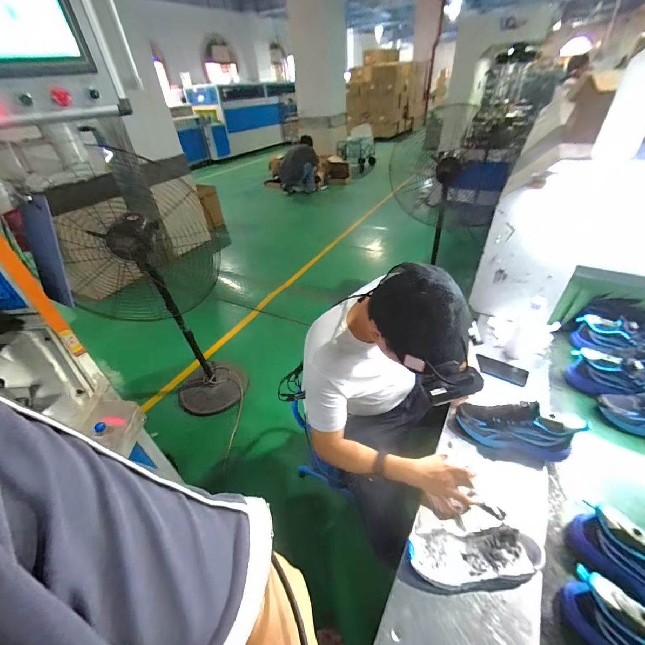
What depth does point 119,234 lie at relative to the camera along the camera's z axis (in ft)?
3.758

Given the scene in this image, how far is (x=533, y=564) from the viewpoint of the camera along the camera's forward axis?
22.66 inches

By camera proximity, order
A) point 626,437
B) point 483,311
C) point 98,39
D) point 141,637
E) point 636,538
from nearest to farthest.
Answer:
point 141,637 < point 636,538 < point 98,39 < point 626,437 < point 483,311

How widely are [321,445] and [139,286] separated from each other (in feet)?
3.473

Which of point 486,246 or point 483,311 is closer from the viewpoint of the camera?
point 486,246

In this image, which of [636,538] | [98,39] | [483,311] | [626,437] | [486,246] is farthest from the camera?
[483,311]

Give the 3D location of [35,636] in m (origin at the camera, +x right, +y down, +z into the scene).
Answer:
(-0.120, 0.131, 0.128)

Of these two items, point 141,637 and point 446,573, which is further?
point 446,573

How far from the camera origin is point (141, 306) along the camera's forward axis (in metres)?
1.388

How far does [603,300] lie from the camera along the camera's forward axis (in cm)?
107.8

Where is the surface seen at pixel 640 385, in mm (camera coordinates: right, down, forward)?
(907, 180, 871)

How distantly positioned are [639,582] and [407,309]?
65.3 centimetres

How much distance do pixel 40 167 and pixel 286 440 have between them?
1486 mm

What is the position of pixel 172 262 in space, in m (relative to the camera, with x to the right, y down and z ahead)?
(-0.624, -0.248, 1.266)

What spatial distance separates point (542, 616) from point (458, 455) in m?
0.299

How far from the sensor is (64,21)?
70.4cm

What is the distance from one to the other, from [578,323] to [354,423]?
2.880 feet

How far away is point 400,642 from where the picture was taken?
536mm

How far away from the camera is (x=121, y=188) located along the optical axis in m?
2.232

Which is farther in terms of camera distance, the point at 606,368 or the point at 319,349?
the point at 606,368

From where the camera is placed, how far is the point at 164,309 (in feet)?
4.683

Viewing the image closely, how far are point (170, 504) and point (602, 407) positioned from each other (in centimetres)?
112.6

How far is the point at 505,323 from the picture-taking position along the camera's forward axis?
1.186 metres
